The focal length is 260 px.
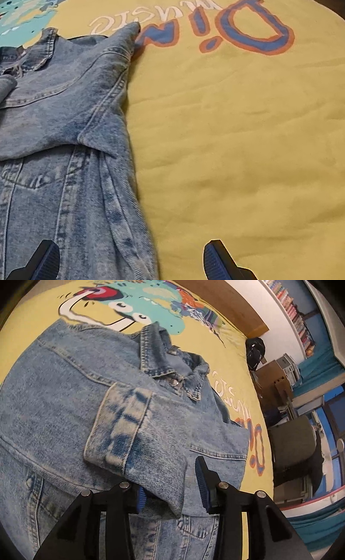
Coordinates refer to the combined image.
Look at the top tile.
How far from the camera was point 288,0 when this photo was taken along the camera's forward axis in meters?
0.480

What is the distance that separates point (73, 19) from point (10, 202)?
0.517 metres

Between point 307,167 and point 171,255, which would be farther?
point 307,167

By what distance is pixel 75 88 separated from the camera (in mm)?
296

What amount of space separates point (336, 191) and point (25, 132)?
32.8 centimetres

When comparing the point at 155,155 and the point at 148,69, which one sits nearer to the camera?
the point at 155,155

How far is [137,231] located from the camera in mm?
165

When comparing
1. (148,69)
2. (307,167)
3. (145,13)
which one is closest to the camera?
(307,167)

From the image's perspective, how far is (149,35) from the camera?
39.6cm

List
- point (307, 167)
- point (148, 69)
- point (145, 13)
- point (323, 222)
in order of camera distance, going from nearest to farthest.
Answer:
1. point (323, 222)
2. point (307, 167)
3. point (148, 69)
4. point (145, 13)

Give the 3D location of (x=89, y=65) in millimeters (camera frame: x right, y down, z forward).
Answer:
(-102, -96, 304)

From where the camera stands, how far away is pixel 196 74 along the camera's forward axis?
0.300 m

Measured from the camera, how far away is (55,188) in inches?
8.33

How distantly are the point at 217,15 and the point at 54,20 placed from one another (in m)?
0.452

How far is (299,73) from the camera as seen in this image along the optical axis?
0.927 ft

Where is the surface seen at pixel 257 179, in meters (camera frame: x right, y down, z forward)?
(0.070, 0.030, 0.200)

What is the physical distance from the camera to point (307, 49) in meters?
0.318

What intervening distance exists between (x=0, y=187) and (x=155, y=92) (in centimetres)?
19.9

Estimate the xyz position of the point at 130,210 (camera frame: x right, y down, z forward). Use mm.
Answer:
(-29, 49, 173)

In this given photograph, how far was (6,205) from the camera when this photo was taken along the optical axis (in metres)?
0.205

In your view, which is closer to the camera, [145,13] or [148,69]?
[148,69]

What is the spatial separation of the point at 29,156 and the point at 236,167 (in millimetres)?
211

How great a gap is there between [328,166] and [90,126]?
220mm
